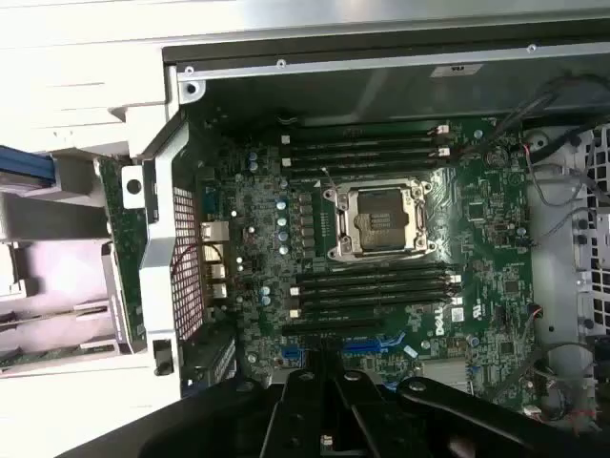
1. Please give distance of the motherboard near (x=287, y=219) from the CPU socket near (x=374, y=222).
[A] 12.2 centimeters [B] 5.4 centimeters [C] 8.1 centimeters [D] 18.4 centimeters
C
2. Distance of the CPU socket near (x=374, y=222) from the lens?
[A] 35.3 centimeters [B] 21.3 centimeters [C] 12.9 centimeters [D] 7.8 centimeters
A
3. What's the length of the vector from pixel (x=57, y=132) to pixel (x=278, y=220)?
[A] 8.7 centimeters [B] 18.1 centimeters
B
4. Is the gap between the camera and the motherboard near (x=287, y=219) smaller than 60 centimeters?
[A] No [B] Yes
B
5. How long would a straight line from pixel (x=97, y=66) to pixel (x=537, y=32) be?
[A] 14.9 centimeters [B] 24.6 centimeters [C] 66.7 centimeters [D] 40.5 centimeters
B
